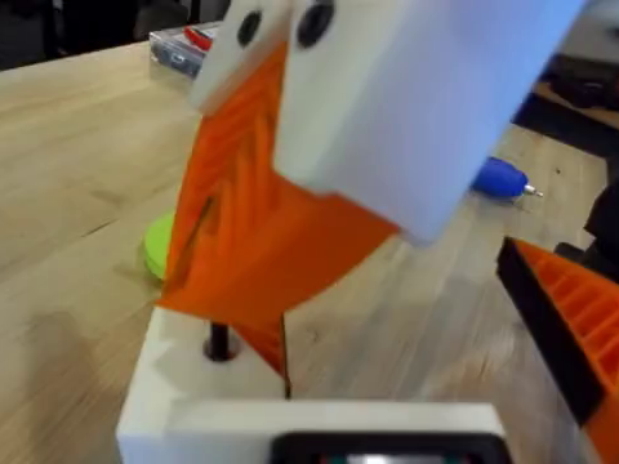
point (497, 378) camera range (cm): 39
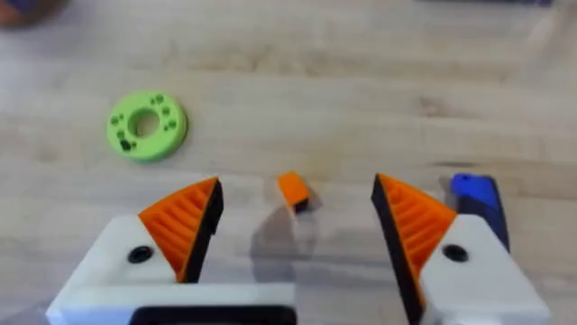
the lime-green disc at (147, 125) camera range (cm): 40
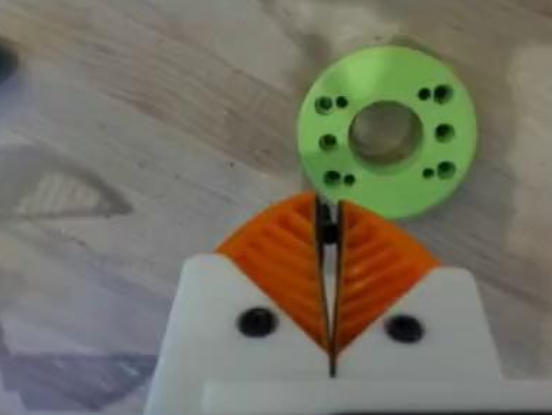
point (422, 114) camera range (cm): 25
